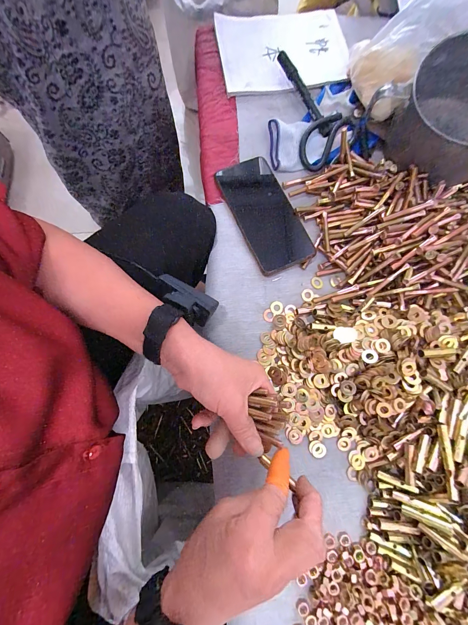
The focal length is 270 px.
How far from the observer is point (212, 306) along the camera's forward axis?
30.4 cm

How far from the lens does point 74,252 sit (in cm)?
28.5

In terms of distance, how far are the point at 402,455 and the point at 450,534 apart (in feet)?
0.243

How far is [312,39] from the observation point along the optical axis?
1.386ft

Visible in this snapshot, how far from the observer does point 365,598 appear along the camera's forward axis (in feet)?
0.929

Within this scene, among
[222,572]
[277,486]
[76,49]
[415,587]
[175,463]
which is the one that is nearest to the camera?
[222,572]

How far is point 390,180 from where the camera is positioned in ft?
1.141

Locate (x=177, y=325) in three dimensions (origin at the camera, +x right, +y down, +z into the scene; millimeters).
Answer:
(-55, 13, 269)

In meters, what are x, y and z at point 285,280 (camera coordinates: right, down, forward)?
(0.068, -0.042, 0.358)

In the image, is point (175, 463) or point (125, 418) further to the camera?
point (175, 463)

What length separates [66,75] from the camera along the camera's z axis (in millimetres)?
343

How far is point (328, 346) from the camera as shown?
1.077ft

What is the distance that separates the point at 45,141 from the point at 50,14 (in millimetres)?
151

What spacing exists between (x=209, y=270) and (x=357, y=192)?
0.720 feet

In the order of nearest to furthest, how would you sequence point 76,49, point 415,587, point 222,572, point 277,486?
point 222,572, point 277,486, point 415,587, point 76,49

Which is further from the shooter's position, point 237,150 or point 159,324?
point 237,150

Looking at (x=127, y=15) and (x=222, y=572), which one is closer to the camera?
(x=222, y=572)

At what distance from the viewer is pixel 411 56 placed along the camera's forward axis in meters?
0.332

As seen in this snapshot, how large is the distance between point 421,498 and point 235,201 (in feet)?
1.354

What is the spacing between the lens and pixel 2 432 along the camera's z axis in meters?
0.188

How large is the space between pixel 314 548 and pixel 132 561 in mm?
194

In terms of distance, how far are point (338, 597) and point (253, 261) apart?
0.378 metres

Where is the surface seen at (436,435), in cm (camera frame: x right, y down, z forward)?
(22.2, 13.5, 30.1)
